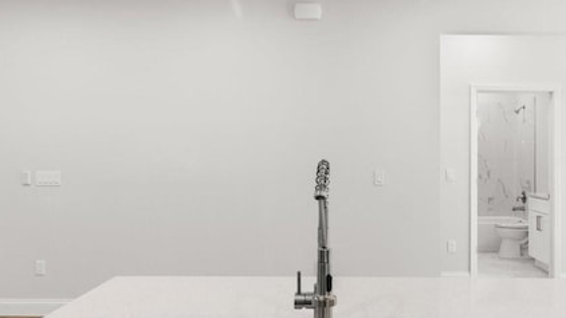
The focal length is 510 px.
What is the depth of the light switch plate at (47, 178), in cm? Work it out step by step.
Opposite edges: (34, 178), (61, 178)
Real size: about 21.1 cm
Size in pixels = 61 - 34 = 27 px
Depth = focal length * real size / size in pixels = 510 * 21.1 / 27 = 398.6 cm
